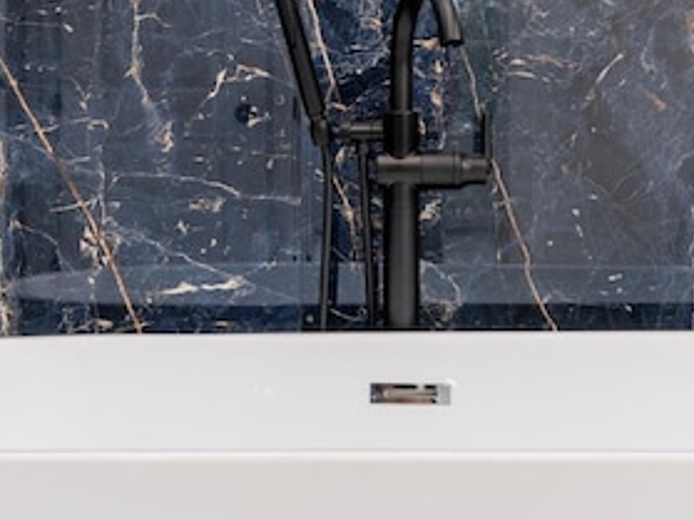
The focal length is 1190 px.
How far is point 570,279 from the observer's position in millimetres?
1826

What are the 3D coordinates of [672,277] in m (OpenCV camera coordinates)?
(0.50, 0.03, 1.81)

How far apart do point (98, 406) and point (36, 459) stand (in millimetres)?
720

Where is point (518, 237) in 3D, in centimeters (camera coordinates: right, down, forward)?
(27, -3, 183)

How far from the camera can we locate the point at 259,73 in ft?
6.01

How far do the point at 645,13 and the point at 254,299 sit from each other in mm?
750

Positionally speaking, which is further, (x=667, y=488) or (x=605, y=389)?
(x=605, y=389)

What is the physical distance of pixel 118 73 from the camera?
6.05 ft

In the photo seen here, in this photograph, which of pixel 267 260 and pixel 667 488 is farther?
pixel 267 260

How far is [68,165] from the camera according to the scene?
6.07 ft

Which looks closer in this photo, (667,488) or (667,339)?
(667,488)

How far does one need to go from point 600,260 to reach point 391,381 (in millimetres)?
386

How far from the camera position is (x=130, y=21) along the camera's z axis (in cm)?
184

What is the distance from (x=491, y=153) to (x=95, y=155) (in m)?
0.61

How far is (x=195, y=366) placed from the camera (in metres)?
1.75

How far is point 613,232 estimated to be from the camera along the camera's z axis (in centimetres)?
181

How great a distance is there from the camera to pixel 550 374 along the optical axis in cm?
171

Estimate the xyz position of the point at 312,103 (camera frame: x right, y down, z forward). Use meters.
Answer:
(-0.05, -0.23, 1.71)

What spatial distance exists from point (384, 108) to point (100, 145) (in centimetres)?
44

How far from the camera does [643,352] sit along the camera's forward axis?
1.70 m

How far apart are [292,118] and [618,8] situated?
53cm
